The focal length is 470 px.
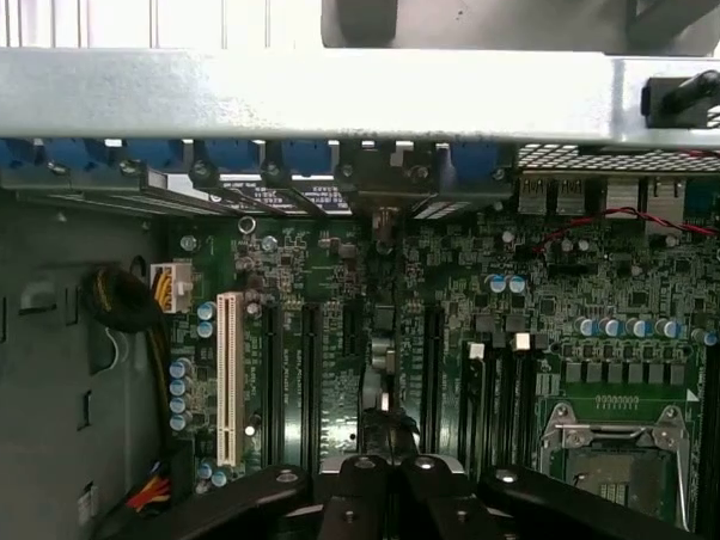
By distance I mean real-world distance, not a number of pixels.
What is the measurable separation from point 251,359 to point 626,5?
10.54 inches

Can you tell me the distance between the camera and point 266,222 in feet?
0.787

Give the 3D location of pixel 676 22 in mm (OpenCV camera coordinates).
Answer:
(155, -122, 230)

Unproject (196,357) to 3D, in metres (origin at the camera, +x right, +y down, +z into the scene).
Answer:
(-0.084, 0.045, 0.241)

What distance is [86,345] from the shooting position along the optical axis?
18.7 cm

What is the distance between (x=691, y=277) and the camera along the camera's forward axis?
234mm

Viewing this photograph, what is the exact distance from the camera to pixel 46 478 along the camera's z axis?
0.164 metres

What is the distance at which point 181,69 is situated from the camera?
8.8cm

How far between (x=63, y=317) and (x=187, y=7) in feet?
0.586

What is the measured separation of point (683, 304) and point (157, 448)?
0.280 meters

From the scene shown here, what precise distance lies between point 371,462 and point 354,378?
0.130 meters

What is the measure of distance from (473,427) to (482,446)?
1.1cm

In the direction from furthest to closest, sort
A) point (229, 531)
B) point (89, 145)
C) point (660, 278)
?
point (660, 278)
point (89, 145)
point (229, 531)

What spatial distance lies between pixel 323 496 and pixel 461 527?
32mm

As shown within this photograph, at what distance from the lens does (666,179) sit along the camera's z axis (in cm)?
20.4

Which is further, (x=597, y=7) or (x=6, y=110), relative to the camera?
(x=597, y=7)

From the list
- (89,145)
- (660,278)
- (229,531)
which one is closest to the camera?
(229,531)

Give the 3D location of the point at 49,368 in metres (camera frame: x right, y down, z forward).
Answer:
(-0.110, 0.035, 0.165)

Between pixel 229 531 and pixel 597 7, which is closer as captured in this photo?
pixel 229 531

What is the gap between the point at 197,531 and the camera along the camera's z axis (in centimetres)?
7.9

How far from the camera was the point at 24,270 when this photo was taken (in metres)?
0.153

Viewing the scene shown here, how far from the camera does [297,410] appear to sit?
24.1 centimetres

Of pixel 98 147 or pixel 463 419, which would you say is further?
pixel 463 419
